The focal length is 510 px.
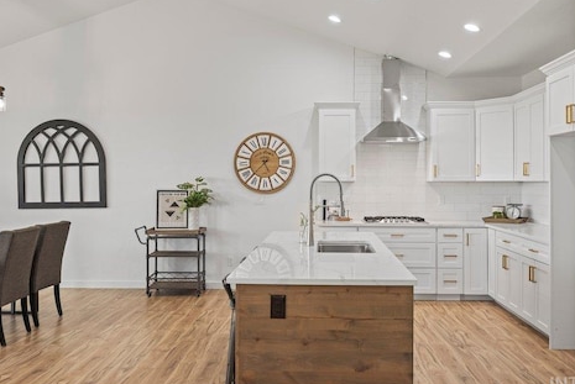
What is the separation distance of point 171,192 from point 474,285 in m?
3.88

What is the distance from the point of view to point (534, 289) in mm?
4349

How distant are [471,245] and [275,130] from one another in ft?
9.22

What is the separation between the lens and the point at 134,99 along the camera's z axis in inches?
263

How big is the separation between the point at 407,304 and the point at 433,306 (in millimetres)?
3307

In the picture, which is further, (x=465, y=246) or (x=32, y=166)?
(x=32, y=166)

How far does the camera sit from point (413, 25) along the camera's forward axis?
503 cm

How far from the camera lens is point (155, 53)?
667cm

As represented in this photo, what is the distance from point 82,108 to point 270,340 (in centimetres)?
527

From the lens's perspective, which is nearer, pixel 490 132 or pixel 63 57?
pixel 490 132

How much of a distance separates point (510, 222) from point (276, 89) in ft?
10.7

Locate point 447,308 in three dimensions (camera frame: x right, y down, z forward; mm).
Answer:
(1738, 1265, 5466)

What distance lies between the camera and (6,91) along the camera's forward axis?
6.77 metres

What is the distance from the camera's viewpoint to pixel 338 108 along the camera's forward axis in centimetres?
619

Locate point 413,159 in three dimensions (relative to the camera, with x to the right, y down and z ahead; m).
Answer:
(1.60, -0.41, 6.38)

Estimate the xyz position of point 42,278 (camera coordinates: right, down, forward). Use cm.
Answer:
(-231, 82, 488)

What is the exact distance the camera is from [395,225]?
575cm

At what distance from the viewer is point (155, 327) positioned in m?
4.83

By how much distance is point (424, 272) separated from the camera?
5.74 meters

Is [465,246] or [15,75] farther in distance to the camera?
[15,75]

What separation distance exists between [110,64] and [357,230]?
12.7 feet
